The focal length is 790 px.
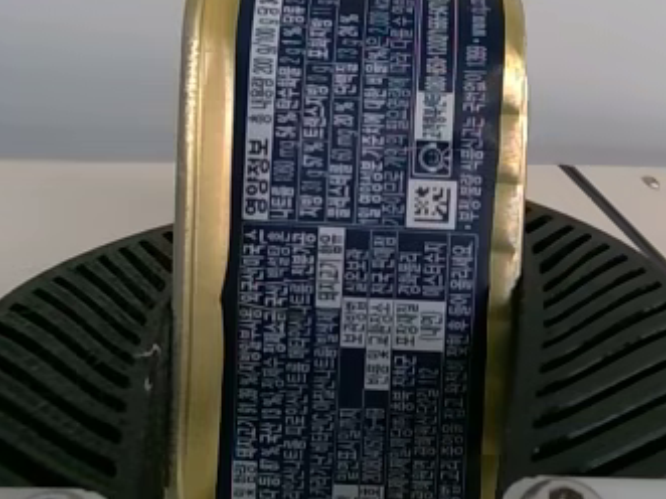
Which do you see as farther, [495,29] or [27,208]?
[27,208]

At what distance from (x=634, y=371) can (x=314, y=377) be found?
0.041 m

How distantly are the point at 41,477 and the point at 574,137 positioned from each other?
1.784 feet

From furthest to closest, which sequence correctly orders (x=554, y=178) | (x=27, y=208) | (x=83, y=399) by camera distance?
(x=554, y=178), (x=27, y=208), (x=83, y=399)

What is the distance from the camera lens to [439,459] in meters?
0.106

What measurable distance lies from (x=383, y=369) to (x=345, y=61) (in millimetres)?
41

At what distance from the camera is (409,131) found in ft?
0.339

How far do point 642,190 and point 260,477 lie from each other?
472mm

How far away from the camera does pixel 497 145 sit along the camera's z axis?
0.103m

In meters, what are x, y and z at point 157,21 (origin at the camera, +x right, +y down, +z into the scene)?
(-0.080, -0.105, 0.365)

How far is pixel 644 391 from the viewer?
0.087 metres

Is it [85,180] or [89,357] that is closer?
[89,357]

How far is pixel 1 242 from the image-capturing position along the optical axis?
289 millimetres

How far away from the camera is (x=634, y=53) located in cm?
53.6

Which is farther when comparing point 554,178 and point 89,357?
point 554,178

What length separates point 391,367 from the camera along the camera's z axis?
0.106 metres

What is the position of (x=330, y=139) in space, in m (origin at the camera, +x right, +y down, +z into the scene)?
(0.000, -0.014, 0.103)

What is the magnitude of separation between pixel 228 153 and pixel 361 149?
1.7 cm

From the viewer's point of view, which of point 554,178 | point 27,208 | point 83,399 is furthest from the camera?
point 554,178

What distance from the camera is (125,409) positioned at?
0.091 m

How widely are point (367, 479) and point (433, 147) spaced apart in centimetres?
4.5

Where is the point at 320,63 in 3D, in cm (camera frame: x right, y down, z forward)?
(-0.1, -2.5, 10.3)

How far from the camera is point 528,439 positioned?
0.270ft
